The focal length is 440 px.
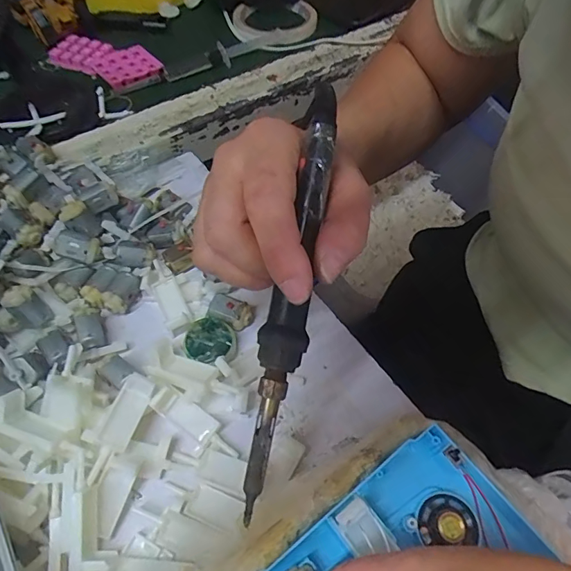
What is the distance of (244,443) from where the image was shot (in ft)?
0.870

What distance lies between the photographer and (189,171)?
0.385 metres

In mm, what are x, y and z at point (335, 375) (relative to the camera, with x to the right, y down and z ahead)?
(33, 60, 292)

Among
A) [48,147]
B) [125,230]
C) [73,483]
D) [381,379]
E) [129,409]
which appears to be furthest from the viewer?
[48,147]

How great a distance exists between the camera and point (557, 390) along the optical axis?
329 mm

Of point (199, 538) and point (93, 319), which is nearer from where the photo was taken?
point (199, 538)

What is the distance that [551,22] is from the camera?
21.8 cm

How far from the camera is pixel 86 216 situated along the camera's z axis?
31.3cm

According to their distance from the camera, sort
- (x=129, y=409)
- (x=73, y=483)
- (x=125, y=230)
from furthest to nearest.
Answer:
(x=125, y=230), (x=129, y=409), (x=73, y=483)

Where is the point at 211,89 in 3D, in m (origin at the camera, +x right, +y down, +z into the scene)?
(-0.072, -0.191, 0.429)

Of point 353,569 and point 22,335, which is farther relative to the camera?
point 22,335

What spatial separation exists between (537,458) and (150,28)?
0.580 metres

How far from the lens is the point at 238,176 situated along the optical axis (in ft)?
0.652

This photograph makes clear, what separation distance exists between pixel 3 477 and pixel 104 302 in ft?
0.376

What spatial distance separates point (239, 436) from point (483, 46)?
0.989ft

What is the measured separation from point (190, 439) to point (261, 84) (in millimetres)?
339

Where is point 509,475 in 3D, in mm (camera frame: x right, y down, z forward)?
(120, 102, 236)

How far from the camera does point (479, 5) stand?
0.265 meters

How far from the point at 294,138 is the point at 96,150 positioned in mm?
245

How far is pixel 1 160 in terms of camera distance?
0.339 meters

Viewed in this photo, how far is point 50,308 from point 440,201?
38.85 inches

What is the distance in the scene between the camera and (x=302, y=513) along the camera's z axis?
0.211 metres
